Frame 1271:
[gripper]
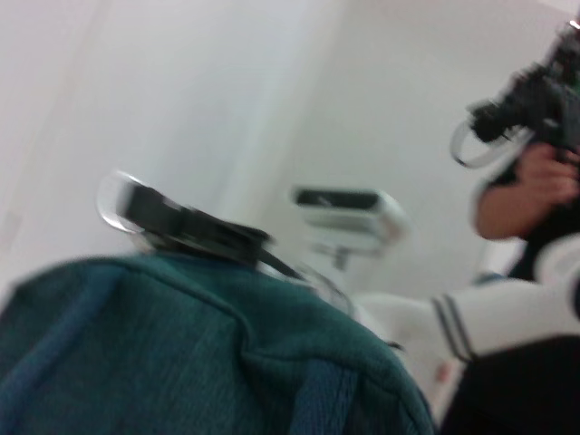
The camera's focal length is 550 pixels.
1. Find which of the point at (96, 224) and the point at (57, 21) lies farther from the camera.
the point at (96, 224)
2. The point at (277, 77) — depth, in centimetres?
Around 116.3 centimetres.
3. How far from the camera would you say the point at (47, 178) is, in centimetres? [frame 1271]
Estimated at 62.5 centimetres.
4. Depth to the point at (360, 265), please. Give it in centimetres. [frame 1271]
Around 143.6 centimetres.
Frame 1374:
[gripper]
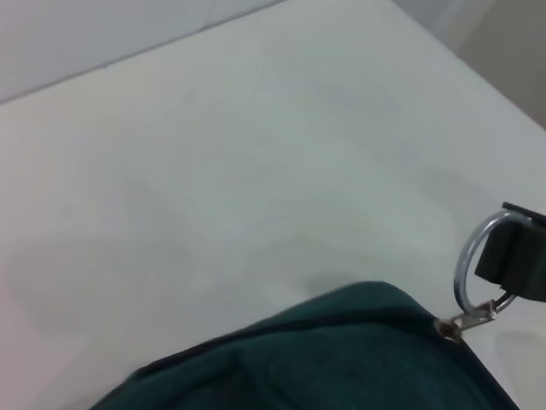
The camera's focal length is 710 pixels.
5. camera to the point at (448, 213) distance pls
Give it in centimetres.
Looks like 59.7 centimetres.
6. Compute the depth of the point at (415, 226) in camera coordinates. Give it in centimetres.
I'd estimate 57.0 centimetres.
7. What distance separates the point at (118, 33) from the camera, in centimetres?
Around 50.7 centimetres.
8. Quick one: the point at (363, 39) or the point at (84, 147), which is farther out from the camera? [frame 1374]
The point at (363, 39) is further.
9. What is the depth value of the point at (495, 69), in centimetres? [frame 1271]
Roughly 131.8 centimetres from the viewpoint.
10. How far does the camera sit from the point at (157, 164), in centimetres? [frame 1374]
Estimated at 49.3 centimetres.
